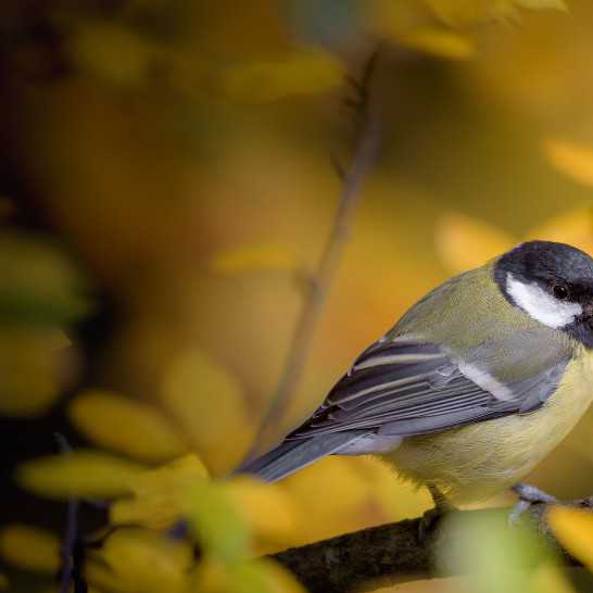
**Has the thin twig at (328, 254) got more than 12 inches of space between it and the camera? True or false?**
true

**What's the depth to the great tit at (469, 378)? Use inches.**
approx. 16.9 inches

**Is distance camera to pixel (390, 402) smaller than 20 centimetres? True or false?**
false

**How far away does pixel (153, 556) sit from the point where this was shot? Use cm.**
approx. 35.1 centimetres

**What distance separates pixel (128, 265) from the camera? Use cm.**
approx. 50.3 centimetres

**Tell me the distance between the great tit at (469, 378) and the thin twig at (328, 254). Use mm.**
approx. 58 millimetres

